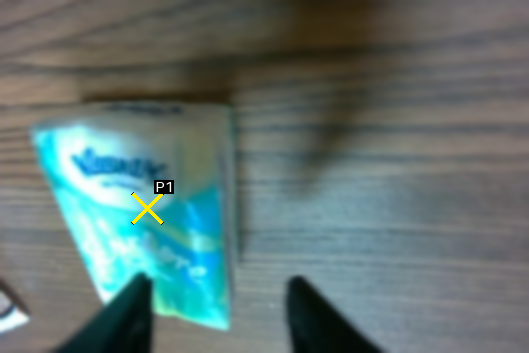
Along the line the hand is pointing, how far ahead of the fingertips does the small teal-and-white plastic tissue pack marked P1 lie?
Close to 0.8 centimetres.

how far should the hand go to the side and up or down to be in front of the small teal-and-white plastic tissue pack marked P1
Jog 2.3 centimetres to the left and 2.3 centimetres up.

